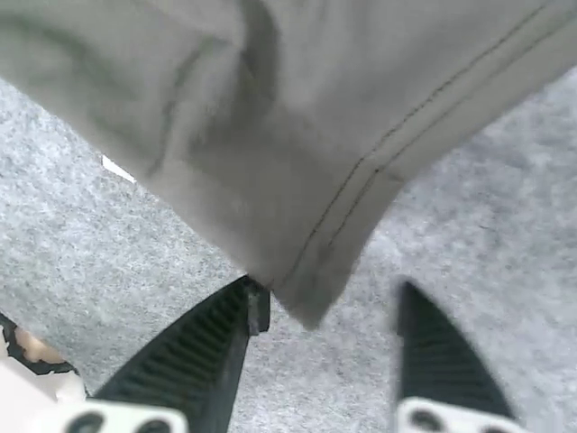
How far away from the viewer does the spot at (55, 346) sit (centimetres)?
Depth: 24 centimetres.
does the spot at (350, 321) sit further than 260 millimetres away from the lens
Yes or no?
no
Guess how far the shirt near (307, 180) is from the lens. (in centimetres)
Roughly 15 centimetres.
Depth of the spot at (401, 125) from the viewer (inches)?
I'd say 5 inches.
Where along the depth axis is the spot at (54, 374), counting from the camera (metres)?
0.25 metres, roughly.
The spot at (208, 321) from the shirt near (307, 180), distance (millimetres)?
That's roughly 64 millimetres.
